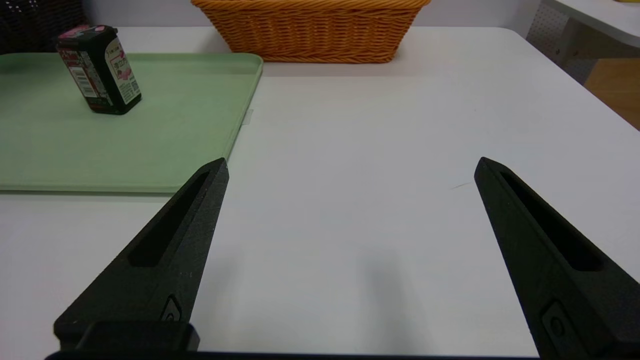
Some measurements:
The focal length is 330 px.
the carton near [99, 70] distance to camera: 12 in
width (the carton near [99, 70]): 2 in
